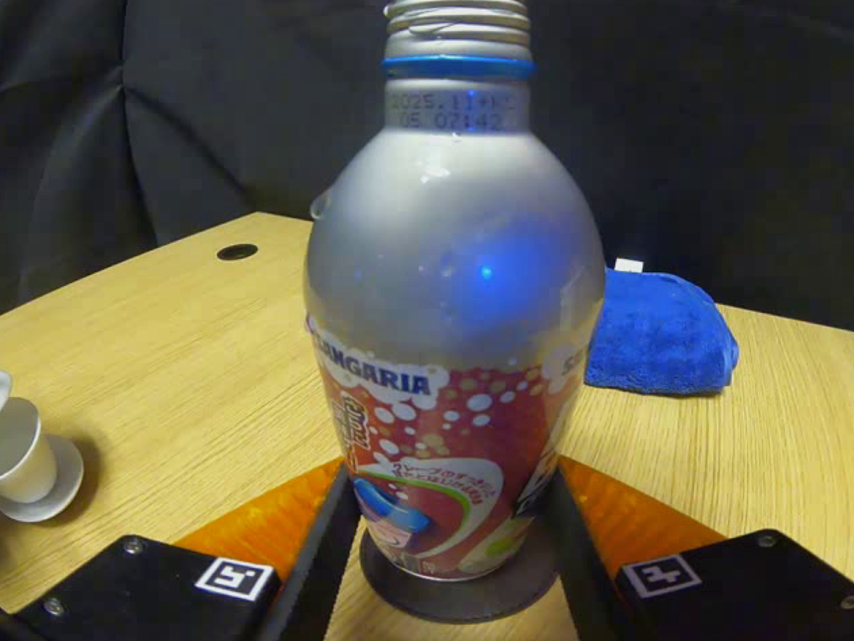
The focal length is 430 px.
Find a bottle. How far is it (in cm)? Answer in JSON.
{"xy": [456, 247], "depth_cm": 7.2}
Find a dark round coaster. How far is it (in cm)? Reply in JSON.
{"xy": [414, 595], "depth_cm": 14.3}
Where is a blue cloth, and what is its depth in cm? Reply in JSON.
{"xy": [666, 351], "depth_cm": 29.5}
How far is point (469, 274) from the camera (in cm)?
7.2
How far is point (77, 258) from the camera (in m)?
0.621
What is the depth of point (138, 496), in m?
0.201
